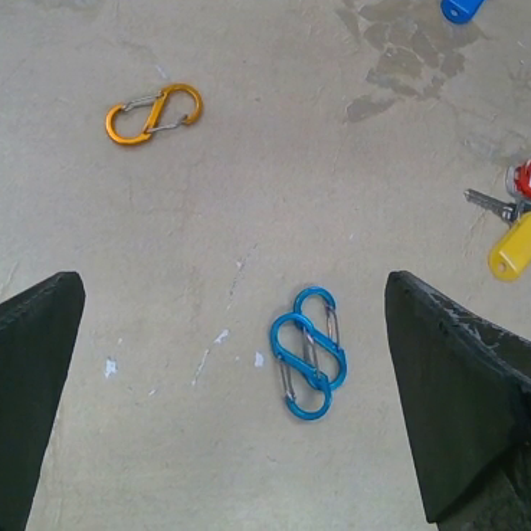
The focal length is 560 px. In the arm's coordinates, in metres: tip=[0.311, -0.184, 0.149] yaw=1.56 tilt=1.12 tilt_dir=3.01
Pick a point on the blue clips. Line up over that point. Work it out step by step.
Blue clips: at (307, 353)
Spot straight below the gripper: (176, 312)
Gap right in the image ~ 0.066 m
Gap up in the image ~ -0.019 m
Image right, in the arm's axes = (cos(yaw), sin(yaw)) = (cos(1.56), sin(1.56)) = (0.011, 1.000)
Image up, in the arm's axes = (-sin(yaw), cos(yaw)) = (-1.000, 0.011)
Move = gap right * image right + gap up * image up = 0.066 * (0.011, 1.000) + (-0.019) * (-1.000, 0.011) = (0.020, 0.066) m
Target = tip + move = (0.311, -0.184) + (0.020, 0.066) = (0.331, -0.118) m
Distance to move = sqrt(0.020**2 + 0.066**2) = 0.069 m
Lined up already (within 0.02 m)? 0.069 >= 0.02, so no
